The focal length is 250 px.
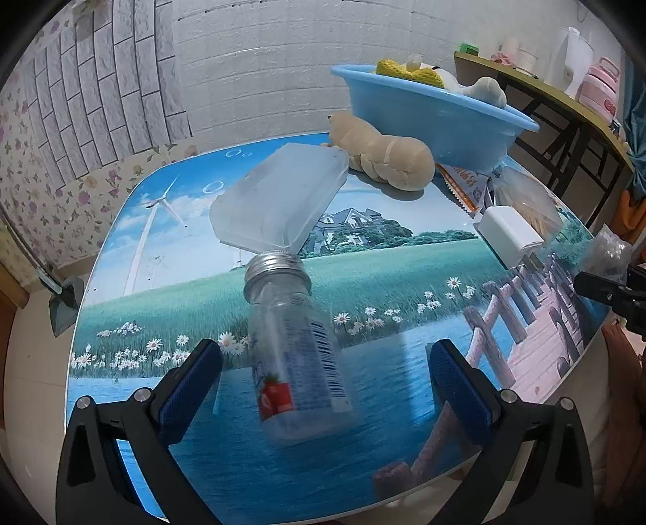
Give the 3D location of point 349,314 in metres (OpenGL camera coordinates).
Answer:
(0.013, -0.023, -0.127)

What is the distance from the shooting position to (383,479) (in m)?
0.074

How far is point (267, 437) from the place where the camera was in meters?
0.087

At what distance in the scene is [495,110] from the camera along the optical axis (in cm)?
12.6

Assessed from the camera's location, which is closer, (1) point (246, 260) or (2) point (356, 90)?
(1) point (246, 260)

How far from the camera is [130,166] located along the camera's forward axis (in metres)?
0.587

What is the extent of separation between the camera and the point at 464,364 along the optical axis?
0.080 metres

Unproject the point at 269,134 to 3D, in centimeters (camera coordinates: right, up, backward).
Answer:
(-17.1, 42.2, -67.8)

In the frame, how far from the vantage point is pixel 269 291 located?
0.333ft

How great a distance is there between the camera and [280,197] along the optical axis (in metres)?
0.146

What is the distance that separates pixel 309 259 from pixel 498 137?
0.203 m

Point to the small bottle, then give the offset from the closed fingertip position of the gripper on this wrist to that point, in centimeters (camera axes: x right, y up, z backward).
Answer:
(294, 347), offset (-1.0, 0.7, 4.5)

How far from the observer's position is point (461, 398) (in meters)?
0.072

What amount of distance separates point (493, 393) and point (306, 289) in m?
0.086

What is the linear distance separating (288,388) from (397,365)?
57 mm

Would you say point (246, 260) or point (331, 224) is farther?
point (331, 224)

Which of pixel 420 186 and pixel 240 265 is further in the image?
pixel 420 186

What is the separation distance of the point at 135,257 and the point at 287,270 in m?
0.143
